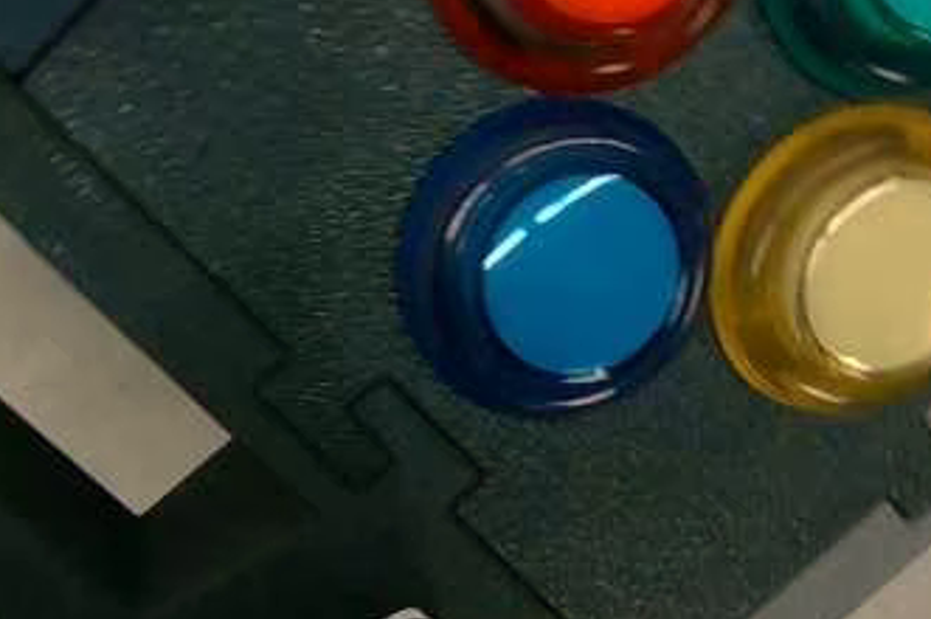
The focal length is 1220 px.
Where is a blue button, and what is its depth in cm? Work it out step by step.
Location: (580, 265)
Endpoints: (573, 175), (589, 371)
Span in the image = √((589 − 573)² + (371 − 175)²) = 197 px
Physical span ≈ 1.9 cm
Distance from the camera = focal length × physical span / span in the image = 1220 × 1.9 / 197 = 11.8 cm
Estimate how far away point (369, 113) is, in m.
0.113
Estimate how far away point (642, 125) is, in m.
0.113
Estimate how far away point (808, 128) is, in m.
0.118
